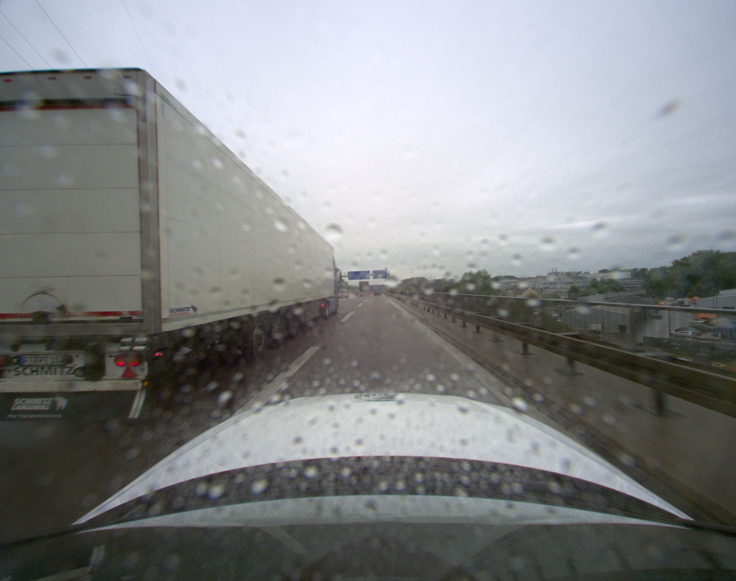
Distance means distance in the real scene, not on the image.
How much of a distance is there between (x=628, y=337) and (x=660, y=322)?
57 centimetres

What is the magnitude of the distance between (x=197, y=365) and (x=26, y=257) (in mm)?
2093

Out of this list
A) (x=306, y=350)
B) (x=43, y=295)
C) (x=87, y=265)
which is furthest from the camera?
(x=306, y=350)

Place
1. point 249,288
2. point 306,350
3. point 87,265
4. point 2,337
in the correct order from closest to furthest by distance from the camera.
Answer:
point 2,337, point 87,265, point 249,288, point 306,350

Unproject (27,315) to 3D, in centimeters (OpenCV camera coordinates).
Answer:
(-251, 19, 200)

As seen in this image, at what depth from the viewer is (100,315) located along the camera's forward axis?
2.49 m

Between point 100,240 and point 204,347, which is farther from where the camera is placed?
point 204,347

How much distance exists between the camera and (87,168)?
7.55ft

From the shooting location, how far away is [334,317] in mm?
14591

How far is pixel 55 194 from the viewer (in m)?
2.13

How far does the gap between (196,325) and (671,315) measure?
6459mm

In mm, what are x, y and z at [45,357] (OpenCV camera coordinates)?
(-2396, 496, 2012)

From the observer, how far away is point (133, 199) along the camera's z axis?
2800 mm

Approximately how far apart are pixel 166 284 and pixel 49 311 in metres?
1.10

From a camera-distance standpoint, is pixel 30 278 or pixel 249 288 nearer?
pixel 30 278

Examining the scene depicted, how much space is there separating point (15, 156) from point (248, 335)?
13.3 feet

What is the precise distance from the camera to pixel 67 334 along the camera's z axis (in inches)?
87.6

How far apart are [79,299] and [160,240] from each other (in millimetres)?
1083

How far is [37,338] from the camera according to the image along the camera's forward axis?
206 centimetres

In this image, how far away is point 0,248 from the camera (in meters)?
1.92

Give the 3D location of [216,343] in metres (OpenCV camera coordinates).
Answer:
(-2.10, 0.73, 3.69)

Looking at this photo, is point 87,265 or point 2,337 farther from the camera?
point 87,265

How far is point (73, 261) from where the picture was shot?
2.16m
